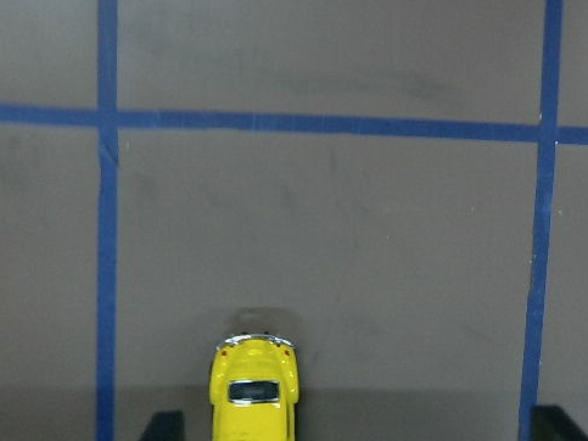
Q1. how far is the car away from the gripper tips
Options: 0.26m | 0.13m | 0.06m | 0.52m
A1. 0.13m

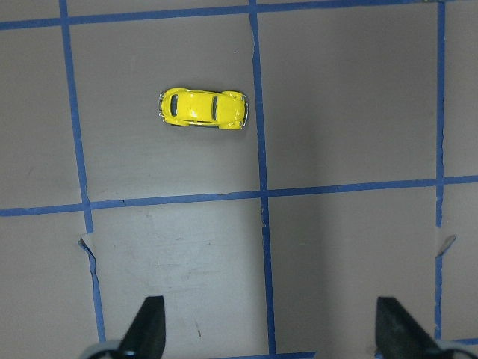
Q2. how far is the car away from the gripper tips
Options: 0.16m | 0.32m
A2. 0.32m

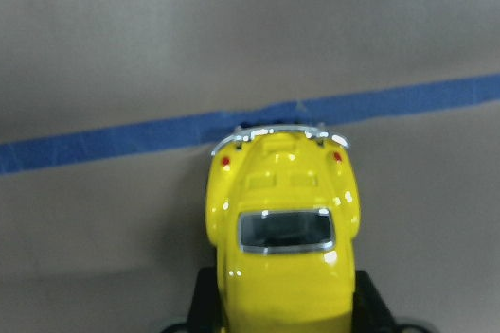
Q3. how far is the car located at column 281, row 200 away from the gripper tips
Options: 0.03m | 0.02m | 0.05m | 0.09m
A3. 0.05m

